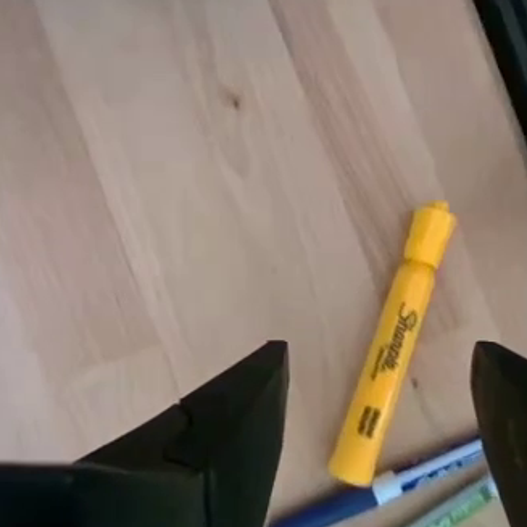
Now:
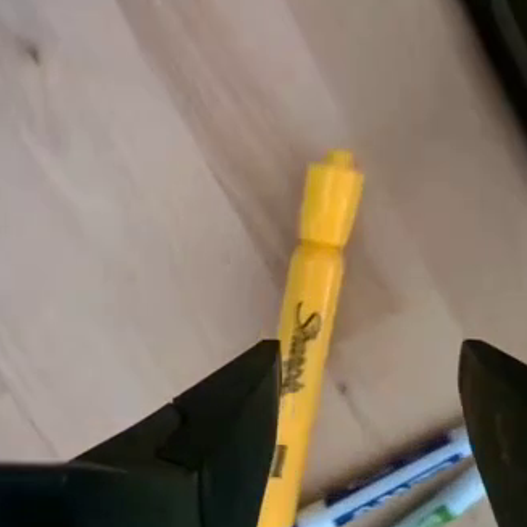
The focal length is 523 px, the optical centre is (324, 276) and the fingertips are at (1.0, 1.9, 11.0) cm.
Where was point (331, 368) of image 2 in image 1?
[412, 360]
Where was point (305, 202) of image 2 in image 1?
[412, 232]
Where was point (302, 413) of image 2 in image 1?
[394, 387]
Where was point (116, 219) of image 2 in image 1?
[271, 227]
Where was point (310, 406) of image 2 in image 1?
[399, 383]
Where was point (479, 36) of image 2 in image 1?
out of view
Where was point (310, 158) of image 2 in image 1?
[417, 205]
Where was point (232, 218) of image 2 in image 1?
[354, 241]
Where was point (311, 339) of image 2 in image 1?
[408, 330]
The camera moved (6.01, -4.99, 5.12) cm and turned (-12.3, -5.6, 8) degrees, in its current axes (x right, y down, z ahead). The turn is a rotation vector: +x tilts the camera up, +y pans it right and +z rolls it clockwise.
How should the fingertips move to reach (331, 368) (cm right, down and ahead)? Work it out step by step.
In image 1: (412, 360)
Lens distortion: small
Without the rotation = (412, 360) rotated by (12.3, 5.6, -8) degrees = (468, 231)
Parallax in x = 468 - 331 = 137 px
Pixels from centre = 468 - 324 = 144 px
Depth = (focal length * move right - pixels from centre * move ahead) / parallax = (523 * 6.01 - 144 * 5.12) / 137 = (3143.23 - 737.28) / 137 = 2405.95 / 137 = 17.6 cm
Right of the camera = (x - centre x) * depth / focal length = (331 - 324) * 17.6 / 523 = 0.2 cm
Down from the camera = (y - centre y) * depth / focal length = (368 - 276) * 17.6 / 523 = 3.1 cm
From the fingertips = (right, down, depth) - fingertips = (0.2, 3.1, 17.6) - (1.0, 1.9, 11.0) = (-0.8, 1.2, 6.6) cm
Between the fingers? no
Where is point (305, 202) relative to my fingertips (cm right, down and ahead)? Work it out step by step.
In image 1: (412, 232)
Lens distortion: small
Without the rotation = (412, 232) rotated by (12.3, 5.6, -8) degrees = (455, 96)
Parallax in x = 455 - 305 = 150 px
Pixels from centre = 455 - 324 = 131 px
Depth = (focal length * move right - pixels from centre * move ahead) / parallax = (523 * 6.01 - 131 * 5.12) / 150 = (3143.23 - 670.72) / 150 = 2472.51 / 150 = 16.5 cm
Right of the camera = (x - centre x) * depth / focal length = (305 - 324) * 16.5 / 523 = -0.6 cm
Down from the camera = (y - centre y) * depth / focal length = (202 - 276) * 16.5 / 523 = -2.3 cm
From the fingertips = (right, down, depth) - fingertips = (-0.6, -2.3, 16.5) - (1.0, 1.9, 11.0) = (-1.6, -4.2, 5.5) cm
Between the fingers? no
